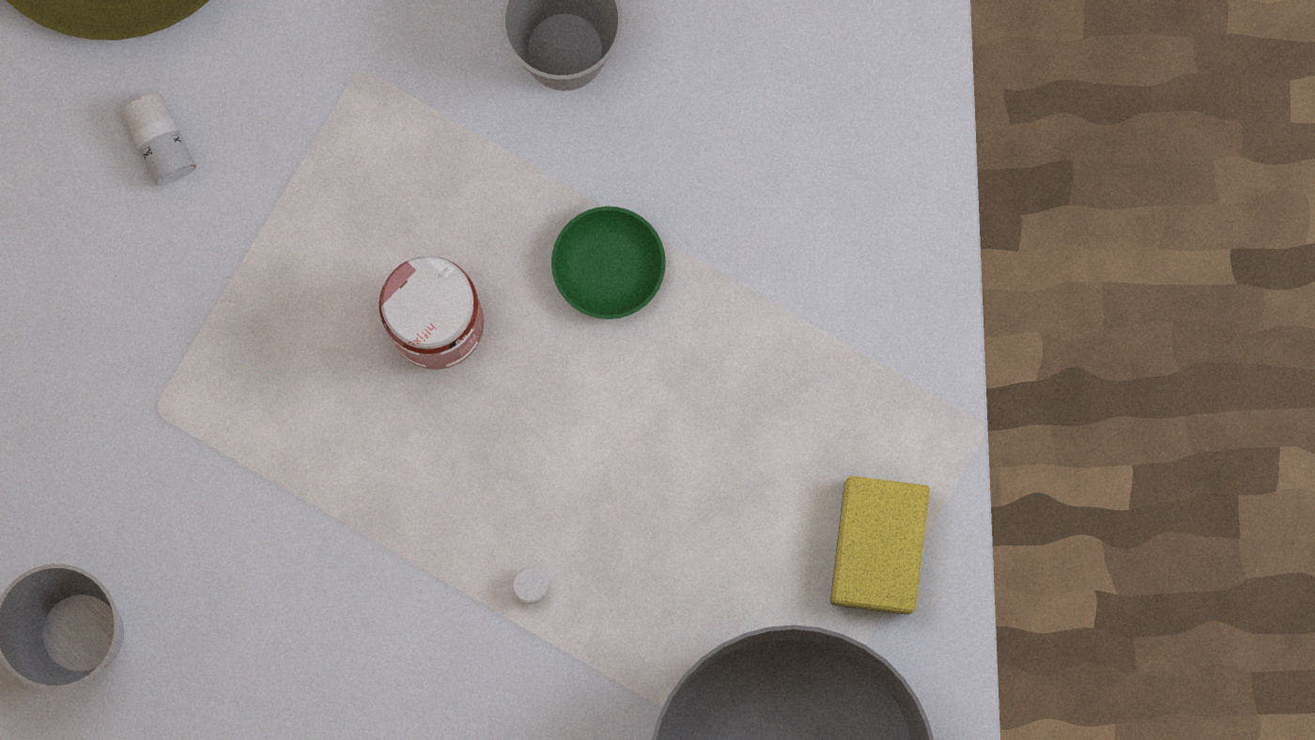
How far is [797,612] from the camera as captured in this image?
2346 millimetres

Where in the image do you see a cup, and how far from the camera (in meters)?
(58,626), 2.339 meters

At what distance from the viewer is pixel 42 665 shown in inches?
90.58

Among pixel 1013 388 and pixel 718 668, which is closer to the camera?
pixel 718 668

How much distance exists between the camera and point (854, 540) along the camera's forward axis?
91.17 inches

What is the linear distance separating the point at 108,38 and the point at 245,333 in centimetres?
24.1

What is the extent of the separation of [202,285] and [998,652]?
0.949 m

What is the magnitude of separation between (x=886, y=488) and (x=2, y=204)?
0.687 metres

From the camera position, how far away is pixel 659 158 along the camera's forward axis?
7.838ft

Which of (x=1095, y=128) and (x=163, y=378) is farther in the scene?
(x=1095, y=128)

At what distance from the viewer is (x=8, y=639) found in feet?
7.414

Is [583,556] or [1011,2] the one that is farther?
[1011,2]

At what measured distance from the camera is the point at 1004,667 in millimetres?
2980

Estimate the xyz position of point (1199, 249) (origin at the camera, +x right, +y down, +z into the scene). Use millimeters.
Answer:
(512, -114, 3030)

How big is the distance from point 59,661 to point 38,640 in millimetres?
24

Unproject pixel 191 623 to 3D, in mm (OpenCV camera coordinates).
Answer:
(-340, 185, 2344)

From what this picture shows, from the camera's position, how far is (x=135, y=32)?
2376mm

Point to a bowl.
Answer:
[608,262]

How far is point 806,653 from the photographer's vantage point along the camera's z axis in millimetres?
2339
